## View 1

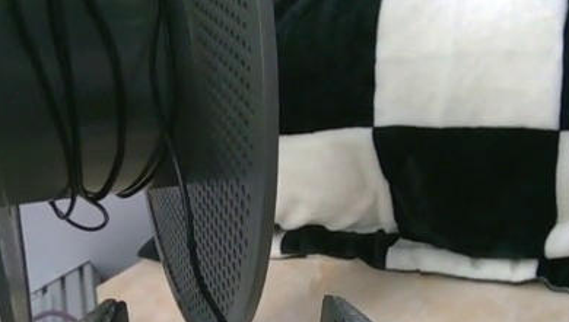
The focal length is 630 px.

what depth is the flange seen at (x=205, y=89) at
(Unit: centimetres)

18.2 centimetres

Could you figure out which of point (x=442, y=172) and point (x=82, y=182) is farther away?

Point (x=442, y=172)

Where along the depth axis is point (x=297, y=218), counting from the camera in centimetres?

67.4 centimetres

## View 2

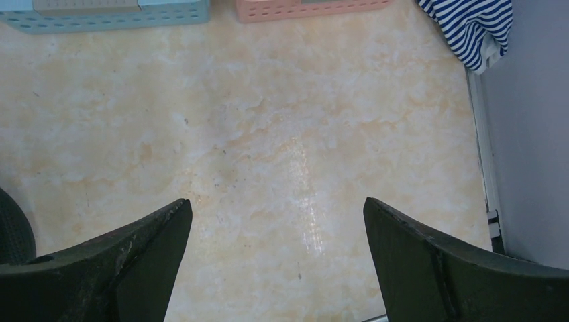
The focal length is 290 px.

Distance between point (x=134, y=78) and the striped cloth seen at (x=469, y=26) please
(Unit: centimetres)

42.2 centimetres

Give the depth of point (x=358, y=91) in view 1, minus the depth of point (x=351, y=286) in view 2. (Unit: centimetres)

19.0 centimetres

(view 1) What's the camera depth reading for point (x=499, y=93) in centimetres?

51.4 centimetres

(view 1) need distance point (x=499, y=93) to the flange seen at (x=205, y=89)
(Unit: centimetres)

38.4 centimetres

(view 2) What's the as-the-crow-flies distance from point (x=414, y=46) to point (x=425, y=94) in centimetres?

6.5 centimetres

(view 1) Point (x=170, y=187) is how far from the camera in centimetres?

23.5 centimetres

